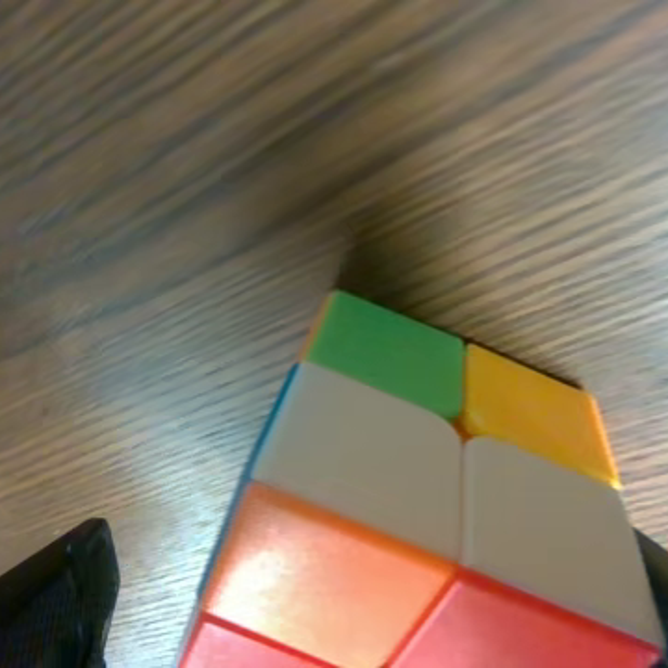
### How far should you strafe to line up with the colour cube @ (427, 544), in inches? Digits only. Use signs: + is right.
0.4

